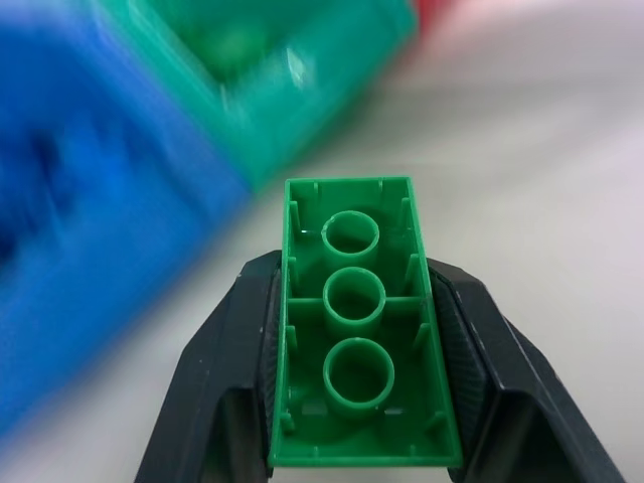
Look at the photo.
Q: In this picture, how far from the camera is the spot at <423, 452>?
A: 6.9 cm
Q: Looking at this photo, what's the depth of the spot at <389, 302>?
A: 8.2 cm
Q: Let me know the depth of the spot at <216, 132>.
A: 13.6 cm
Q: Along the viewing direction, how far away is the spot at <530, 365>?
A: 6.2 cm
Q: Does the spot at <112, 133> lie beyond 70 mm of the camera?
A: yes
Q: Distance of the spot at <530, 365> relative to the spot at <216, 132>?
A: 11.6 cm
